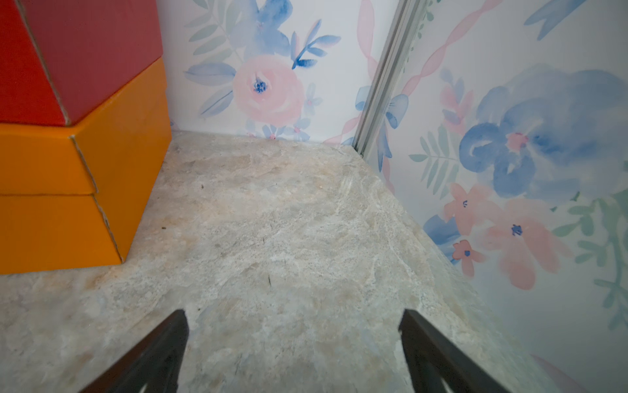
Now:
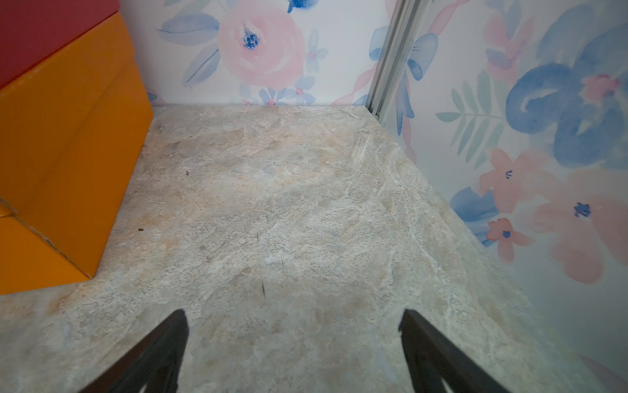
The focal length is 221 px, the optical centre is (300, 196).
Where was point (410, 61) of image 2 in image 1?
[388, 113]
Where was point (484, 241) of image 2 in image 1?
[451, 260]
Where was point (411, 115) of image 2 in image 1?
[390, 155]
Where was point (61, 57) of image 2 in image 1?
[129, 87]
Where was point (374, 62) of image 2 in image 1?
[359, 112]
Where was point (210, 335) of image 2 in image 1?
[225, 312]
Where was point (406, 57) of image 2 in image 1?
[384, 110]
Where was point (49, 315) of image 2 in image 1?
[86, 290]
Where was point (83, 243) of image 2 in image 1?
[122, 231]
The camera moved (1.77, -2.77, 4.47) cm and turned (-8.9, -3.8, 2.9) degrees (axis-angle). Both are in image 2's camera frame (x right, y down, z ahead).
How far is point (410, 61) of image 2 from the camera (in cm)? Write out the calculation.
In image 1: (388, 113)
Lens distortion: small, but non-square pixels can throw off triangulation
Depth by eye ≈ 37.6 cm
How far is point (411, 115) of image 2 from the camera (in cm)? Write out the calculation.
In image 1: (390, 155)
Lens distortion: small
With the camera's turn undone = (390, 155) rotated by (8.9, 3.8, -2.9) degrees = (409, 111)
Parallax in y = 111 - 115 = -4 px, too small to triangulate
Depth by eye ≈ 38.6 cm
